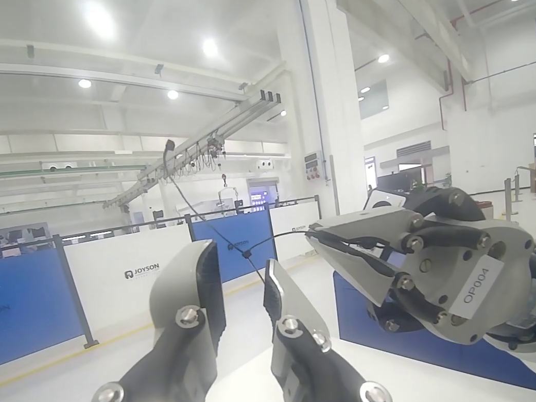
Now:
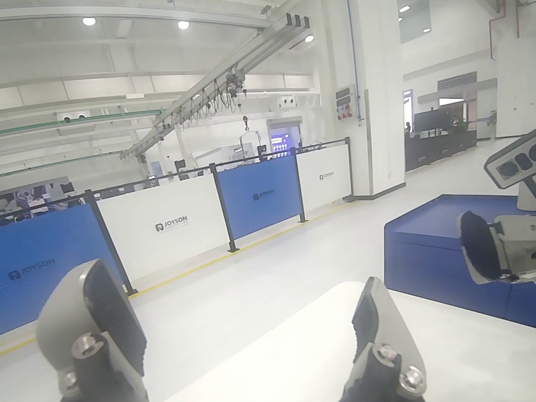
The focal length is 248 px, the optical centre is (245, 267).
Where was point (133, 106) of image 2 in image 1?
[120, 161]
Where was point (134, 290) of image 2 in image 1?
[95, 342]
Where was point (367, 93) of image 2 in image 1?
[332, 158]
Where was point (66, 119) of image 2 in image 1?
[52, 168]
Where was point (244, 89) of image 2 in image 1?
[224, 152]
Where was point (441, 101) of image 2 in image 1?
[401, 166]
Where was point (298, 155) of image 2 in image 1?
[271, 210]
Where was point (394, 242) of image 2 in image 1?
[343, 289]
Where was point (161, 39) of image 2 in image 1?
[150, 106]
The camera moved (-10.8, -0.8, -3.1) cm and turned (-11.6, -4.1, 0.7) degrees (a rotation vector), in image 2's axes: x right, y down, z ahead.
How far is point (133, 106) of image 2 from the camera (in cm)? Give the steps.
In image 1: (120, 161)
Lens distortion: too large to triangulate
Depth ≈ 494.6 cm
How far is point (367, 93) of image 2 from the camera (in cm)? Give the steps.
In image 1: (332, 158)
Lens distortion: too large to triangulate
Depth ≈ 353.7 cm
